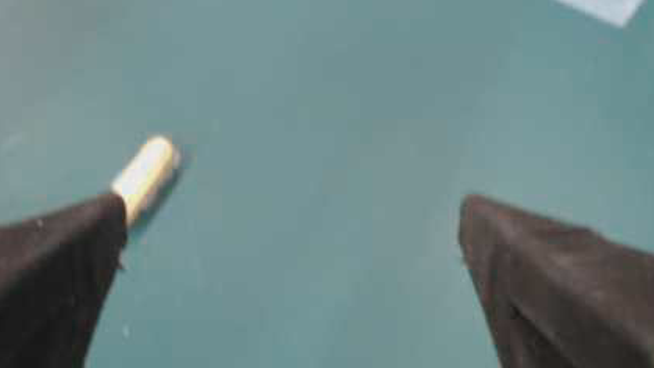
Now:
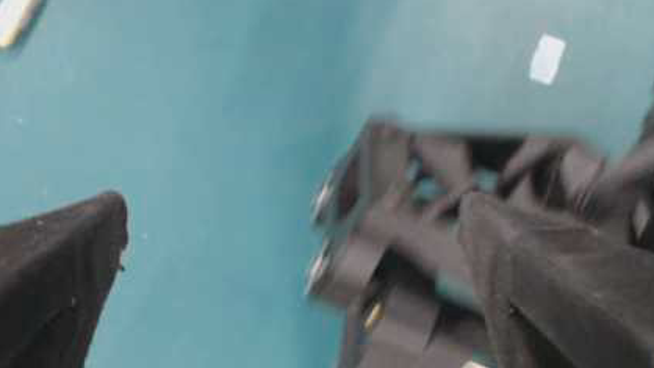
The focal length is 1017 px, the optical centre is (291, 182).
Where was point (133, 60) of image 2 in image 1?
[283, 264]
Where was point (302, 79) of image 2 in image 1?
hidden
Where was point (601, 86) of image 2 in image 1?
out of view
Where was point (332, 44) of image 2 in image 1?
hidden
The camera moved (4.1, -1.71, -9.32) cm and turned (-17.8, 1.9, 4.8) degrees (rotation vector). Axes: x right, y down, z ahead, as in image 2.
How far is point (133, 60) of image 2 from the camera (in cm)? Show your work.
Match in image 1: (283, 264)
Lens distortion: small
Without the rotation = (283, 264) rotated by (17.8, -1.9, -4.8) degrees = (242, -54)
Disparity in y = -54 − 60 = -114 px
Pixels from centre = -54 − 182 = -236 px
Depth = (focal length × move down − pixels from centre × move ahead) ÷ disparity = (1017 × (-1.71) − (-236) × (-9.32)) ÷ (-114) = (-1739.07 − 2199.52) ÷ (-114) = -3938.59 ÷ (-114) = 34.5 cm
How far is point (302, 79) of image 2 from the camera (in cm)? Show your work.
Match in image 1: hidden, so can't triangulate
Depth by eye ≈ 35.6 cm
